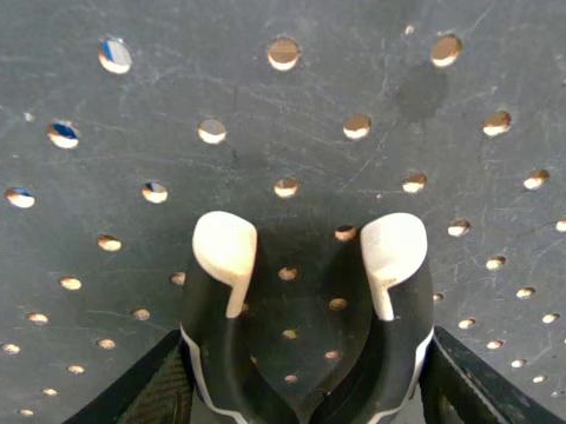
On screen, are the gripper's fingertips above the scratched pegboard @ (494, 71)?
No
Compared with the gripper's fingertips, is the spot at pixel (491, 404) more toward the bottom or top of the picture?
Bottom
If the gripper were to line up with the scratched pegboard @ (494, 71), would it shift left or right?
Right
